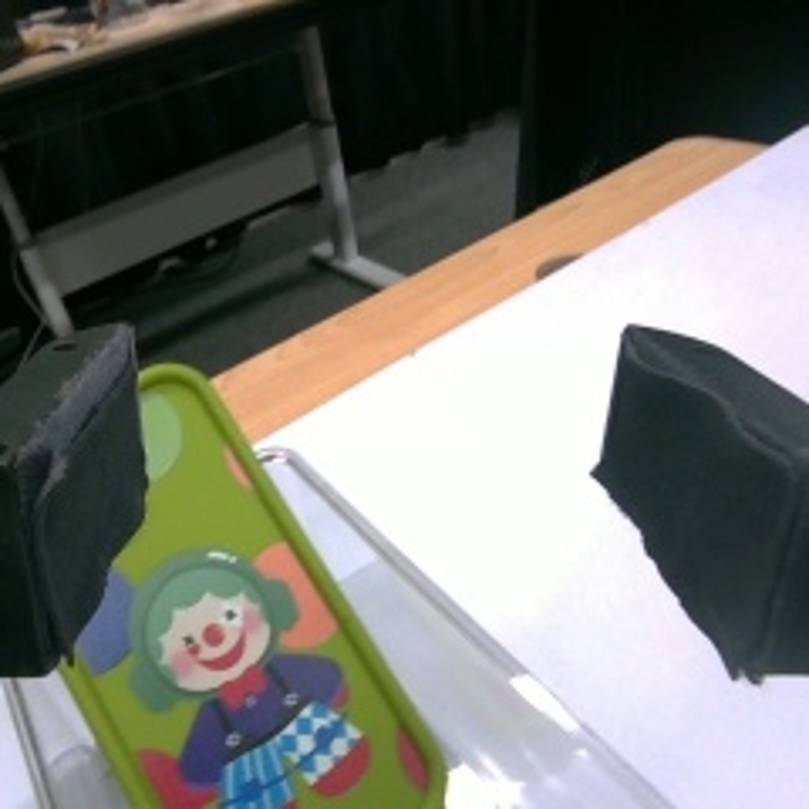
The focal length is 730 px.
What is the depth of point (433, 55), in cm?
238.1
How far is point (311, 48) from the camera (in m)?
1.60
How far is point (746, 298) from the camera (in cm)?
38.5
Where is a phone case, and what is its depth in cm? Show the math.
Location: (251, 712)
Opposite edges: (86, 717), (325, 566)
Apparent span = √((325 - 86)² + (717 - 566)²) = 283 px
Actual span ≈ 7.3 cm
Depth = focal length × actual span / apparent span = 730 × 7.3 / 283 = 18.8 cm
